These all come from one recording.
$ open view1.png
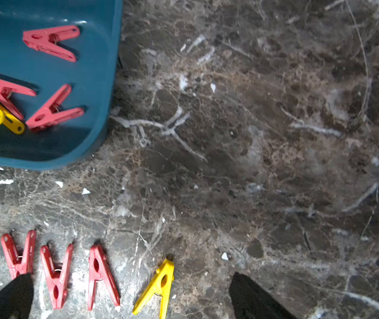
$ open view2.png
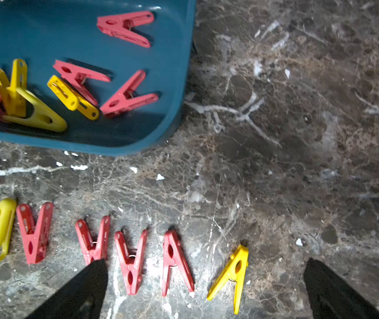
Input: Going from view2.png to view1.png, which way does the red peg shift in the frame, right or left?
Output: Left
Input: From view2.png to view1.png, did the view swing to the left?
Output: No
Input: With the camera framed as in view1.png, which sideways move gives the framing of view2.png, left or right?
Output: Left
